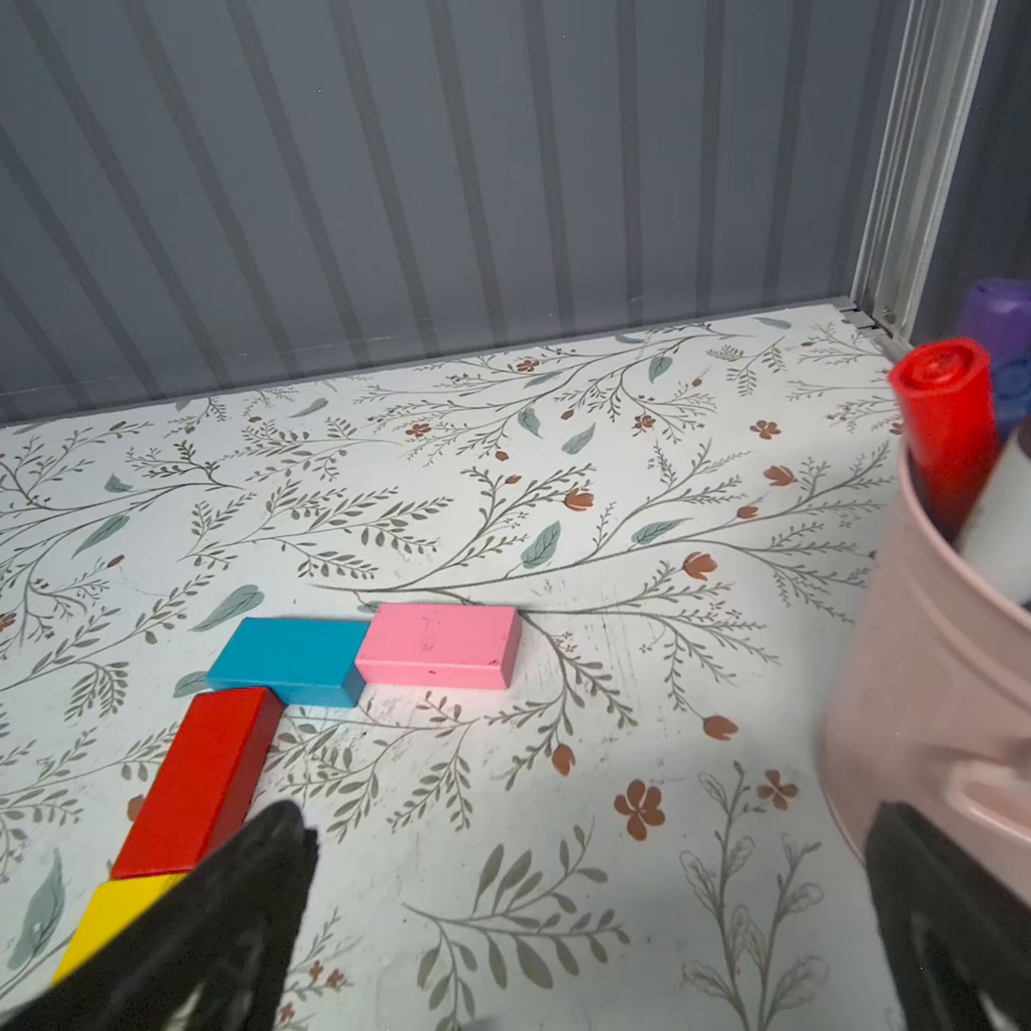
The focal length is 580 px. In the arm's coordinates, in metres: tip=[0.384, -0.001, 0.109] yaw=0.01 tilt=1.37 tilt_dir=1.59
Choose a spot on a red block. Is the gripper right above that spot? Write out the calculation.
Red block: pixel (192, 814)
Spot straight below the gripper: (622, 1017)
Offset right in the image ≈ -0.139 m
Offset up in the image ≈ 0.047 m
Image right, in the arm's axes = (cos(yaw), sin(yaw)) = (cos(0.01), sin(0.01)) = (1.000, 0.010)
Image up, in the arm's axes = (-sin(yaw), cos(yaw)) = (-0.010, 1.000)
Move = offset right * image right + offset up * image up = -0.139 * (1.000, 0.010) + 0.047 * (-0.010, 1.000) = (-0.139, 0.046) m
Target = tip + move = (0.384, -0.001) + (-0.139, 0.046) = (0.245, 0.045) m
Length of the move = sqrt((-0.139)^2 + 0.046^2) = 0.146 m
Lined up (within 0.02 m)? 0.146 >= 0.02, so no
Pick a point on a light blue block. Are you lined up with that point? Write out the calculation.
Light blue block: pixel (295, 656)
Spot straight below the gripper: (622, 1017)
Offset right in the image ≈ -0.127 m
Offset up in the image ≈ 0.104 m
Image right, in the arm's axes = (cos(yaw), sin(yaw)) = (cos(0.01), sin(0.01)) = (1.000, 0.010)
Image up, in the arm's axes = (-sin(yaw), cos(yaw)) = (-0.010, 1.000)
Move = offset right * image right + offset up * image up = -0.127 * (1.000, 0.010) + 0.104 * (-0.010, 1.000) = (-0.128, 0.103) m
Target = tip + move = (0.384, -0.001) + (-0.128, 0.103) = (0.256, 0.102) m
Length of the move = sqrt((-0.128)^2 + 0.103^2) = 0.164 m
Lined up (within 0.02 m)? 0.164 >= 0.02, so no
